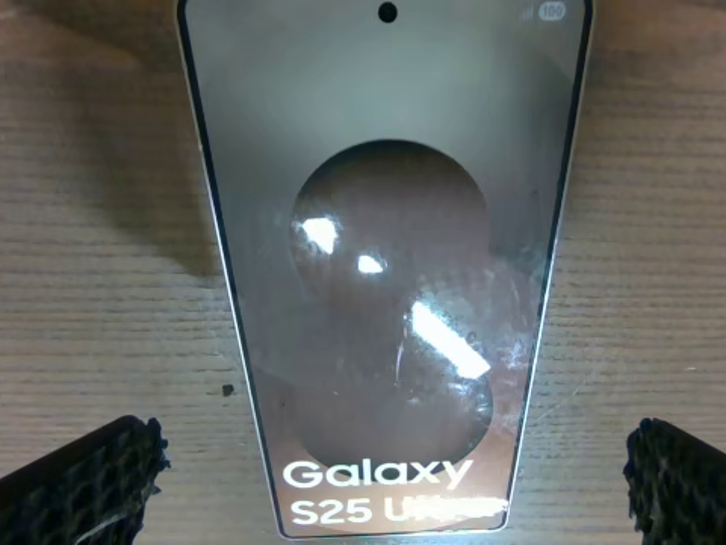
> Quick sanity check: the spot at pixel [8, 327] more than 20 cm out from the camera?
No
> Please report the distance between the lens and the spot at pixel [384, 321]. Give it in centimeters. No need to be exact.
13 cm
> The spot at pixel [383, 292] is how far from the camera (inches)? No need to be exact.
5 in
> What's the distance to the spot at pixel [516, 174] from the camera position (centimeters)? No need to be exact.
11 cm
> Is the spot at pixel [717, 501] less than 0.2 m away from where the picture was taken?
Yes
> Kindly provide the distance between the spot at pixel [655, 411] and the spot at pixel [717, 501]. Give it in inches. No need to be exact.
4 in
